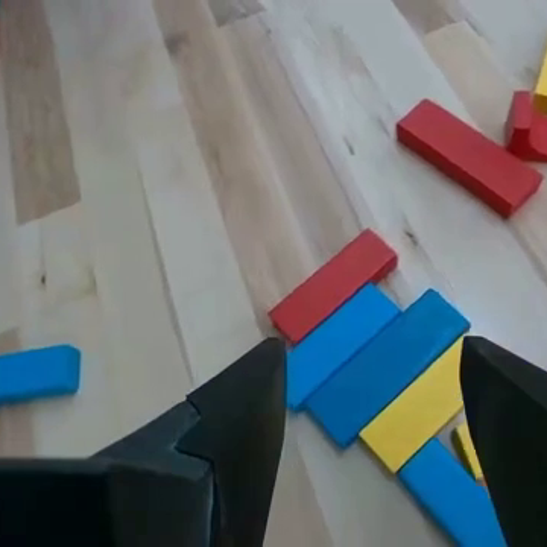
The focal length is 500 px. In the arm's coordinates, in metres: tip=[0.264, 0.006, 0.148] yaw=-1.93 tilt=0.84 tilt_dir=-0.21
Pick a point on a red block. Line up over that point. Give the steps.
Red block: at (436, 135)
Spot straight below the gripper: (392, 449)
Gap right in the picture ≈ 0.037 m
Gap up in the picture ≈ 0.183 m
Picture right, in the arm's axes = (cos(yaw), sin(yaw)) = (cos(-1.93), sin(-1.93)) = (-0.352, -0.936)
Picture up, in the arm's axes = (-sin(yaw), cos(yaw)) = (0.936, -0.352)
Move = gap right × picture right + gap up × picture up = 0.037 × (-0.352, -0.936) + 0.183 × (0.936, -0.352) = (0.158, -0.099) m
New position = tip + move = (0.264, 0.006) + (0.158, -0.099) = (0.422, -0.093) m
Length of the move = √(0.158² + (-0.099)²) = 0.186 m
Lined up before the move (within 0.02 m)? 0.186 ≥ 0.02, so no
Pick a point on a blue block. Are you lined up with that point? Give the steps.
Blue block: at (22, 377)
Spot straight below the gripper: (392, 449)
Gap right in the picture ≈ -0.201 m
Gap up in the picture ≈ 0.039 m
Picture right, in the arm's axes = (cos(yaw), sin(yaw)) = (cos(-1.93), sin(-1.93)) = (-0.352, -0.936)
Picture up, in the arm's axes = (-sin(yaw), cos(yaw)) = (0.936, -0.352)
Move = gap right × picture right + gap up × picture up = -0.201 × (-0.352, -0.936) + 0.039 × (0.936, -0.352) = (0.107, 0.174) m
New position = tip + move = (0.264, 0.006) + (0.107, 0.174) = (0.371, 0.180) m
Length of the move = √(0.107² + 0.174²) = 0.204 m
Lined up (within 0.02 m)? 0.204 ≥ 0.02, so no
